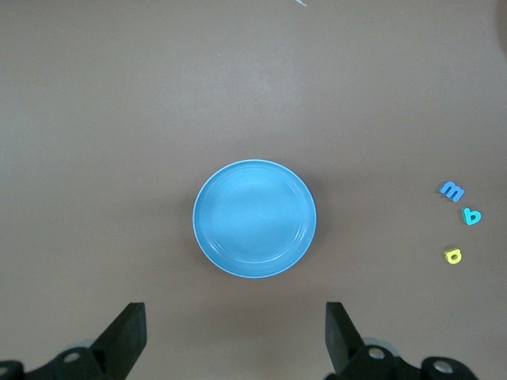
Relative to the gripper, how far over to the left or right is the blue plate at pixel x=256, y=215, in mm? 10 mm to the right
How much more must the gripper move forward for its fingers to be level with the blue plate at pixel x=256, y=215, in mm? 345 mm
